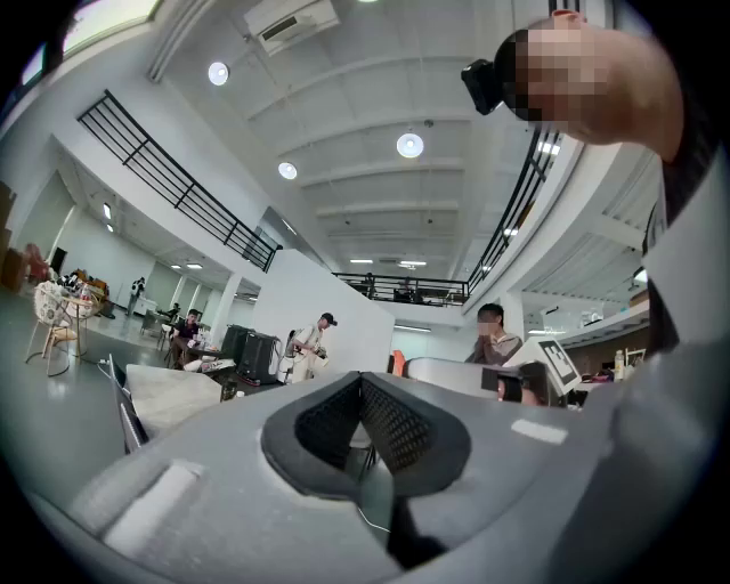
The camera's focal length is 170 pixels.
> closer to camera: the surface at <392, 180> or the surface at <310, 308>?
surface at <310, 308>
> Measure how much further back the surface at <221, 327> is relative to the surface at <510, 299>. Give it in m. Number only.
1.52
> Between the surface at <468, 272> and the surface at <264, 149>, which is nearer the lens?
surface at <264, 149>
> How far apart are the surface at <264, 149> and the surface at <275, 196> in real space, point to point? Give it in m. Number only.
1.46
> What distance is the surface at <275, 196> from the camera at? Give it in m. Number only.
4.69
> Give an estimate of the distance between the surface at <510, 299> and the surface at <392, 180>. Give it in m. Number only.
4.28
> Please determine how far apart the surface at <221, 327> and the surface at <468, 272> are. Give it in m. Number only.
8.03
